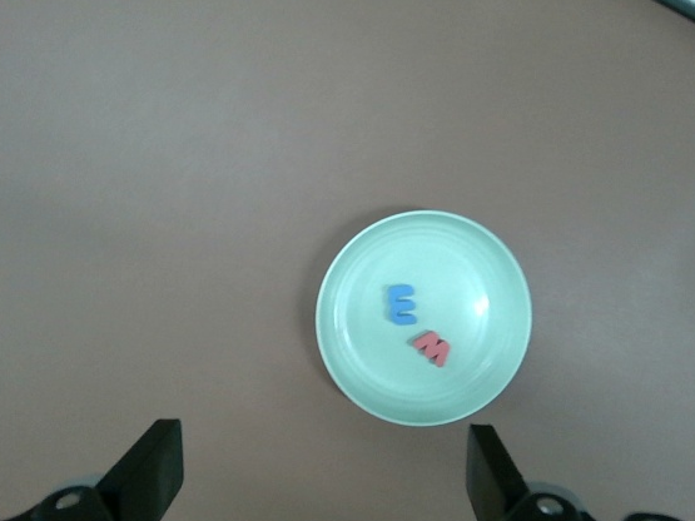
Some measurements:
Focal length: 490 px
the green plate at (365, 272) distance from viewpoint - 18.2 in
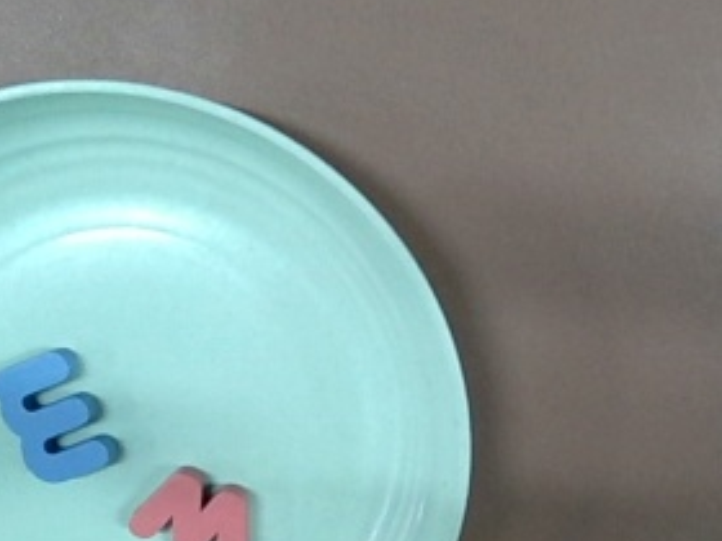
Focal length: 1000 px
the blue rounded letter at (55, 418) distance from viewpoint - 11.6 in
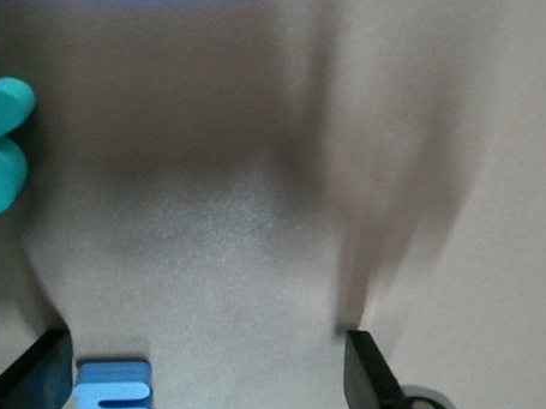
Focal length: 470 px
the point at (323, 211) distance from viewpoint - 4.9 in
